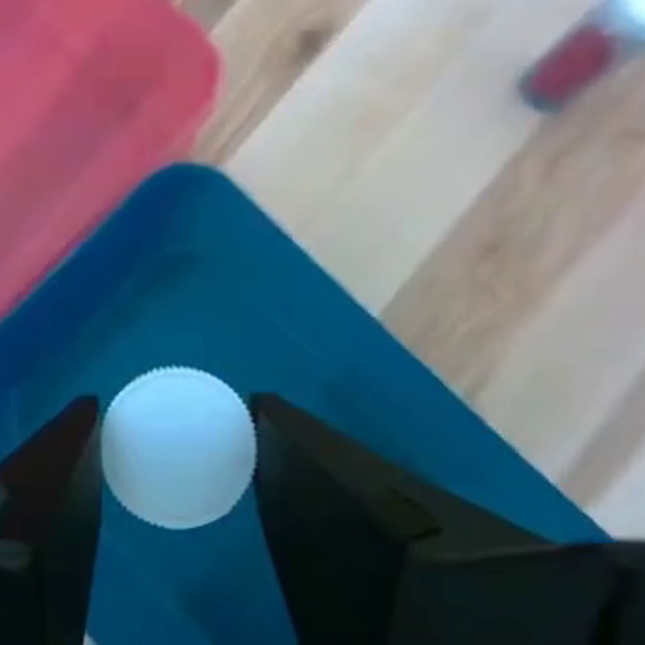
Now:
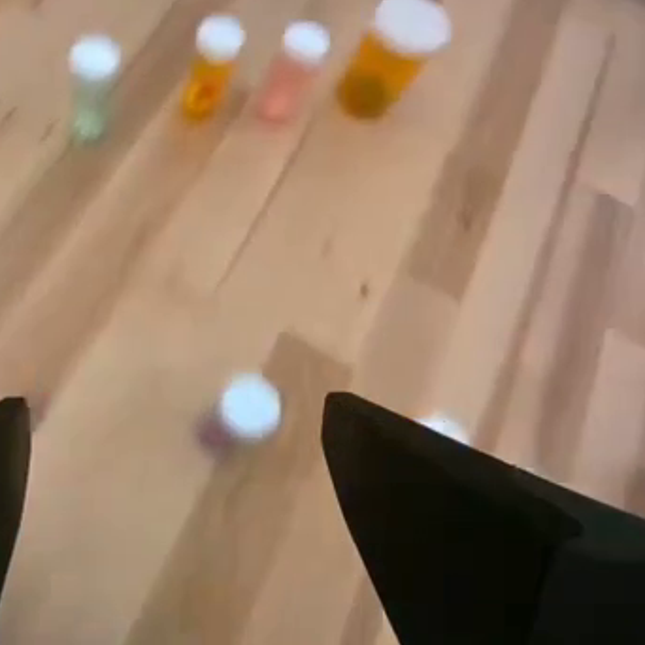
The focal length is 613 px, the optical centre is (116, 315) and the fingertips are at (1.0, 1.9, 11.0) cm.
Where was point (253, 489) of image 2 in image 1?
[588, 153]
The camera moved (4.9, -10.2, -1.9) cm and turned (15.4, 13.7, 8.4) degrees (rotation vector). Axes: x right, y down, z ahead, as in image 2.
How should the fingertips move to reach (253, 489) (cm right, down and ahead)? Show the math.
Same point in image 1: (588, 153)
Lens distortion: small
Without the rotation = (588, 153) rotated by (-15.4, -13.7, -8.4) degrees = (362, 285)
Shift in y = 285 - 489 = -204 px
Pixels from centre = 285 - 315 = -30 px
Depth = (focal length * move down - pixels from centre * move ahead) / shift = (613 * (-10.2) - (-30) * (-1.9)) / (-204) = (-6252.6 - 57) / (-204) = -6309.6 / (-204) = 30.9 cm
Right of the camera = (x - centre x) * depth / focal length = (253 - 116) * 30.9 / 613 = 6.9 cm
Down from the camera = (y - centre y) * depth / focal length = (489 - 315) * 30.9 / 613 = 8.8 cm
Offset = (right, down, depth) - fingertips = (6.9, 8.8, 30.9) - (1.0, 1.9, 11.0) = (5.9, 6.9, 19.9) cm
Between the fingers? no
